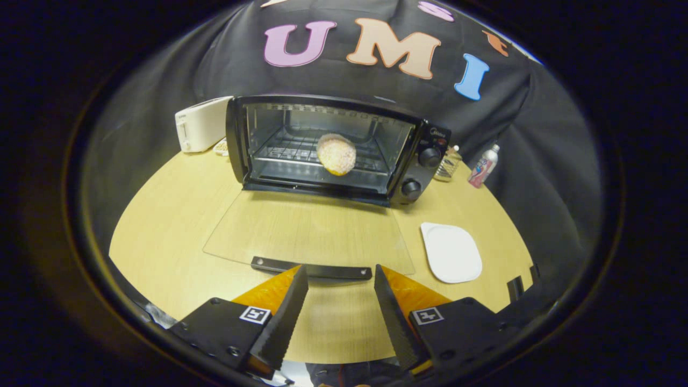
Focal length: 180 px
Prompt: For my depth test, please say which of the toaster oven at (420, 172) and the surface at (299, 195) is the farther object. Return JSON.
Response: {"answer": "surface at (299, 195)"}

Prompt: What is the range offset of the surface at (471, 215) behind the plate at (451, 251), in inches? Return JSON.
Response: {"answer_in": 4.3}

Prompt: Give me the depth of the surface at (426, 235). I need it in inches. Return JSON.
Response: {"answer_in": 10.8}

